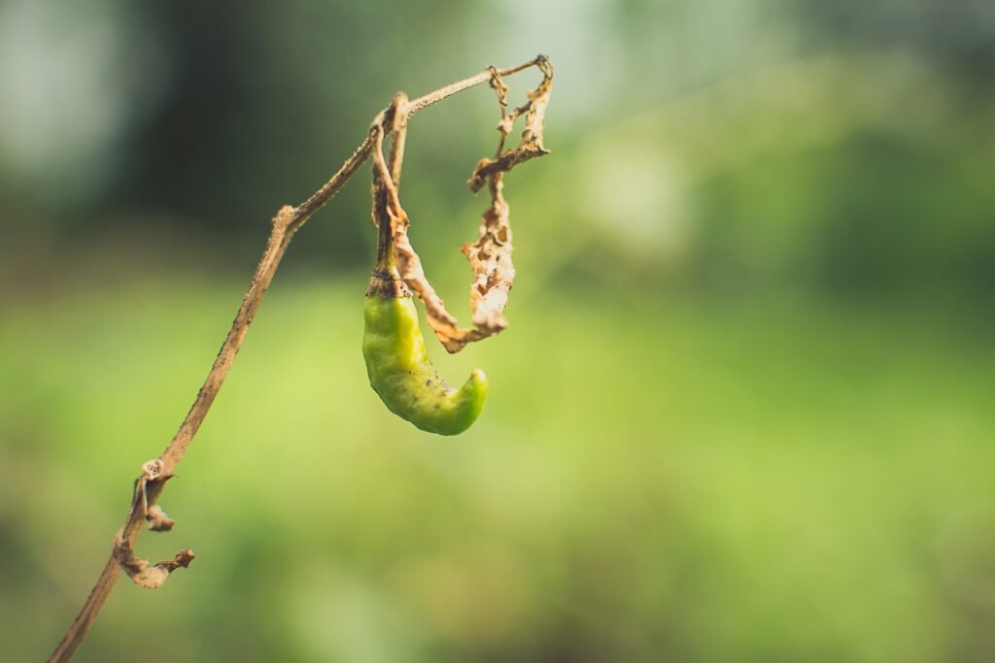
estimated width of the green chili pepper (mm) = 10
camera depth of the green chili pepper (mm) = 205
